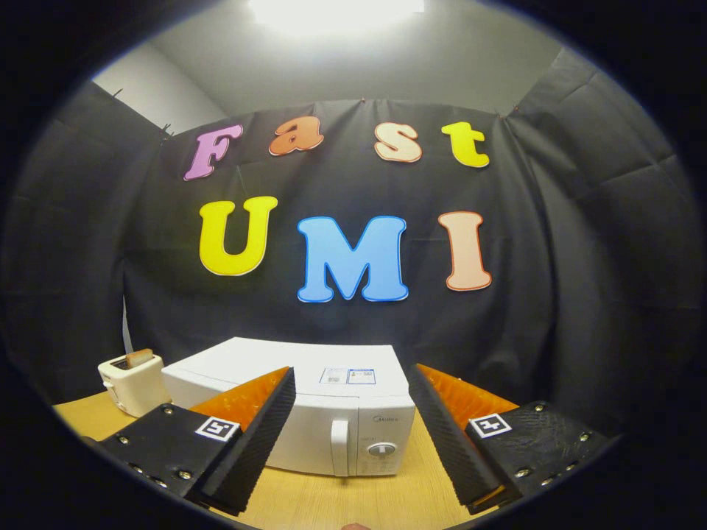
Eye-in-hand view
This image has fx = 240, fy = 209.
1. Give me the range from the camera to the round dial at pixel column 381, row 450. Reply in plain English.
The depth at the round dial at pixel column 381, row 450 is 23.0 cm.
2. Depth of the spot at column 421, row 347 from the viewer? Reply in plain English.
From the look of it, the spot at column 421, row 347 is 69.7 cm from the camera.
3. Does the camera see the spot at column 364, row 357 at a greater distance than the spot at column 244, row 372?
Yep
